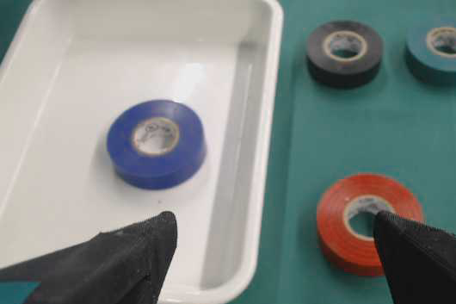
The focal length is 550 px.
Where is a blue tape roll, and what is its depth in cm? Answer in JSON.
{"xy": [156, 141], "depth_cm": 44.0}
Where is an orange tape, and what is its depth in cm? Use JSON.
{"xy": [364, 193], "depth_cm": 39.6}
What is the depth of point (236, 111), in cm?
46.4
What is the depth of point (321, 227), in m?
0.382
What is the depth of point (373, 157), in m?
0.435
